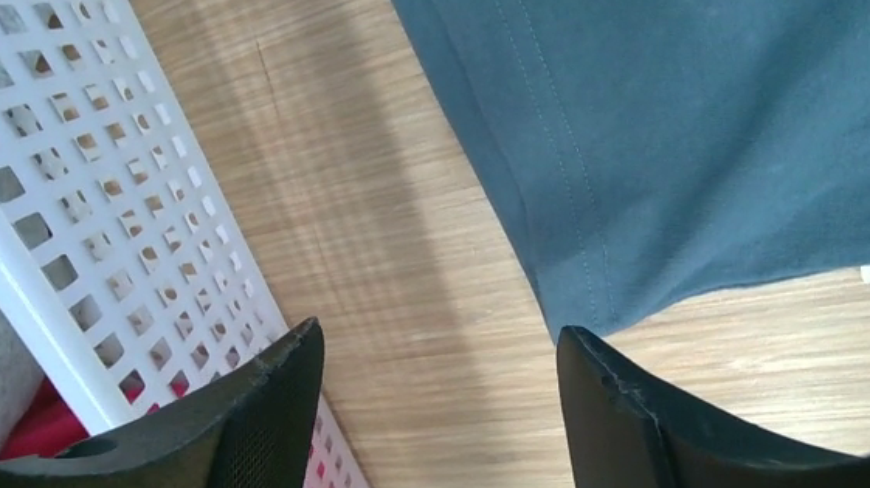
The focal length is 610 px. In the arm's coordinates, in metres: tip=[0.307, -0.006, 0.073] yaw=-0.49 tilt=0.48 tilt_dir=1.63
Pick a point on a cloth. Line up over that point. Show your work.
Cloth: at (690, 76)
Where the gripper would land: (495, 232)
Offset right in the picture ≈ 0.053 m
Offset up in the picture ≈ 0.054 m
Picture right, in the arm's axes = (cos(yaw), sin(yaw)) = (cos(-0.49), sin(-0.49)) = (0.882, -0.471)
Picture up, in the arm's axes = (-sin(yaw), cos(yaw)) = (0.471, 0.882)
Move = offset right × picture right + offset up × picture up = 0.053 × (0.882, -0.471) + 0.054 × (0.471, 0.882) = (0.072, 0.023) m
Target = tip + move = (0.307, -0.006) + (0.072, 0.023) = (0.379, 0.017) m
Distance to move = √(0.072² + 0.023²) = 0.076 m
Lined up before the move (within 0.02 m)? 0.076 ≥ 0.02, so no
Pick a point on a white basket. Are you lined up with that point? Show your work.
White basket: at (104, 242)
Where the gripper would land: (495, 232)
Offset right in the picture ≈ -0.080 m
Offset up in the picture ≈ 0.021 m
Picture right, in the arm's axes = (cos(yaw), sin(yaw)) = (cos(-0.49), sin(-0.49)) = (0.882, -0.471)
Picture up, in the arm's axes = (-sin(yaw), cos(yaw)) = (0.471, 0.882)
Move = offset right × picture right + offset up × picture up = -0.080 × (0.882, -0.471) + 0.021 × (0.471, 0.882) = (-0.061, 0.056) m
Target = tip + move = (0.307, -0.006) + (-0.061, 0.056) = (0.246, 0.050) m
Distance to move = √((-0.061)² + 0.056²) = 0.083 m
Lined up (within 0.02 m)? 0.083 ≥ 0.02, so no
